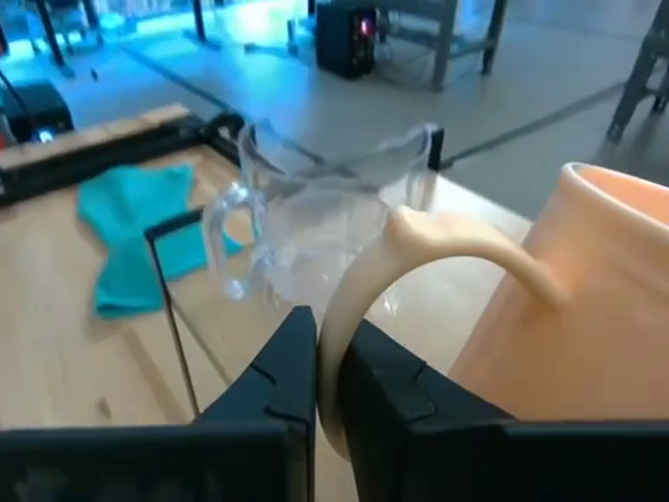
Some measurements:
Compared to the spot at column 456, row 239, how much farther from the lens is the spot at column 88, row 180? I need it in millimetres.

About 524 millimetres

Compared to the spot at column 11, row 289, how much farther from the lens is the spot at column 547, row 124? I need it in millimetres.

About 2474 millimetres

Compared to the spot at column 112, row 255, how much farther from the lens is the spot at column 466, row 144? I need it in millimetres.

About 2227 millimetres

The spot at column 665, row 133 is how far from the camera? I need it in millimetres.

About 2784 millimetres

Distance of the spot at column 112, row 255 relative to the spot at column 547, row 124? I need it in millimetres.

About 2989 millimetres

